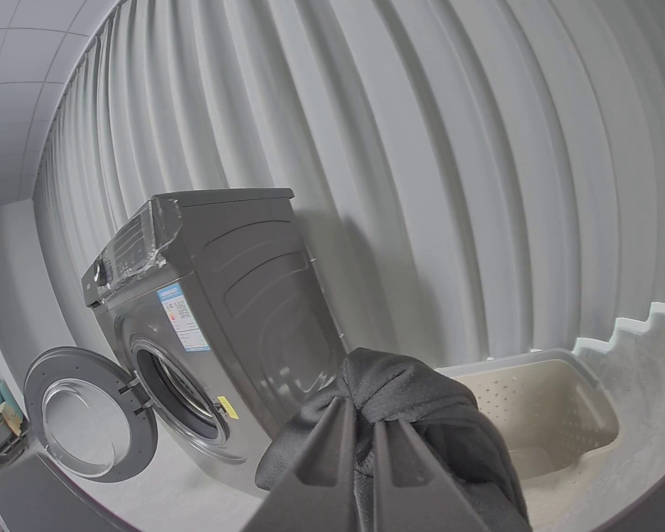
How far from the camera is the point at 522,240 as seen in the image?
601 mm

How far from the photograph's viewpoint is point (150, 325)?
0.389 metres

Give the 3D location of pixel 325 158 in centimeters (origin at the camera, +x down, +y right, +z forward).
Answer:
(-36.5, -2.8, 76.5)

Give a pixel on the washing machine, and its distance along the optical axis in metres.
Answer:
(221, 285), 0.376 metres

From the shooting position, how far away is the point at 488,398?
426mm

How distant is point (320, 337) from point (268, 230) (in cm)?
30.1

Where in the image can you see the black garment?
[417,391]

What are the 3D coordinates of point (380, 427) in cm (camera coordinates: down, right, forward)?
(5.7, 1.6, 7.2)

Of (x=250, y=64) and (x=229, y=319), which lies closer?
(x=229, y=319)

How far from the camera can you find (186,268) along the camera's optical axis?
1.067 feet

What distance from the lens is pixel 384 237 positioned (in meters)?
0.743

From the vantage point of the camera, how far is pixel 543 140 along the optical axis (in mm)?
489

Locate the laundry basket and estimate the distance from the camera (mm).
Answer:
(550, 404), 356 mm

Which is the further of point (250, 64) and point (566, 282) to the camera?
point (250, 64)

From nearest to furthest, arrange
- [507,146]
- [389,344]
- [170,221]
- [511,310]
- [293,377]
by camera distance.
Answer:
[170,221] < [293,377] < [507,146] < [511,310] < [389,344]

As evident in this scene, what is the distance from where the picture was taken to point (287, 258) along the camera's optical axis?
0.569 metres

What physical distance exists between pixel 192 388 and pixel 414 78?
96.9cm

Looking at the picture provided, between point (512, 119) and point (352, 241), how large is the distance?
0.658m

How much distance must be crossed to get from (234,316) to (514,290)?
0.787 m

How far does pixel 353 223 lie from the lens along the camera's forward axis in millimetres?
780
